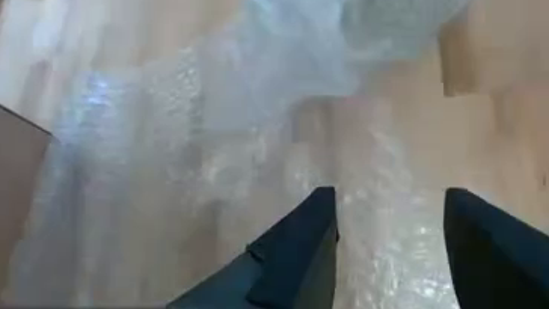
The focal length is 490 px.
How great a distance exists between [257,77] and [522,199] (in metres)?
0.20

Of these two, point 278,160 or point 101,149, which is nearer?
point 278,160

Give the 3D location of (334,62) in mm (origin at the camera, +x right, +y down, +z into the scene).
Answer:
(42, -64, 335)

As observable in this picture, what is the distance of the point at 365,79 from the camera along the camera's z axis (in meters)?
0.32

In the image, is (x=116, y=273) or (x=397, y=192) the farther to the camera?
(x=116, y=273)

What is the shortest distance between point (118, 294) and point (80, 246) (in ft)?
0.18

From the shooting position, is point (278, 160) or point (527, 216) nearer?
point (527, 216)

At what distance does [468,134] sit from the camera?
27.2 cm

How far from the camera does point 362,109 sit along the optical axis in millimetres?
312

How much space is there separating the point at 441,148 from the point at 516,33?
85 millimetres

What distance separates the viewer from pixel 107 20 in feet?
1.56

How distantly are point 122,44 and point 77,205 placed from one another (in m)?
0.14

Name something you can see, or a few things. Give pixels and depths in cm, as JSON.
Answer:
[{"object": "sheet", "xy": [242, 110], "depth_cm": 36.0}]

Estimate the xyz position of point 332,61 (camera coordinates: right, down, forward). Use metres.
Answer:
(0.041, -0.065, 0.336)

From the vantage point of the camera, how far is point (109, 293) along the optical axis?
14.34 inches

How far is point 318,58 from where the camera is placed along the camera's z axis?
0.34 metres

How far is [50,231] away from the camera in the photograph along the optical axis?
413 mm

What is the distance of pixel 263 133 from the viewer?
344mm
